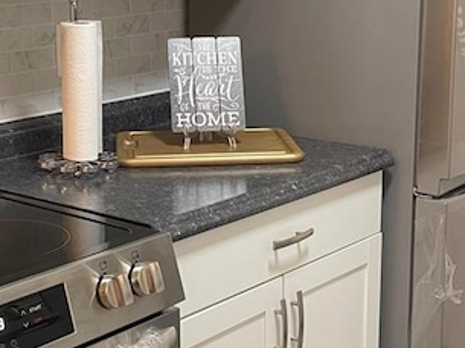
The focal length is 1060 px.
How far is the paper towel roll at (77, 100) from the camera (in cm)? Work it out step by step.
Edges: (79, 20), (84, 163)
True span ≈ 28.5 cm
Span in the image = sqrt((84 - 79)^2 + (163 - 20)^2) = 143 px
Depth = focal length * true span / span in the image = 1060 * 28.5 / 143 = 211.3 cm
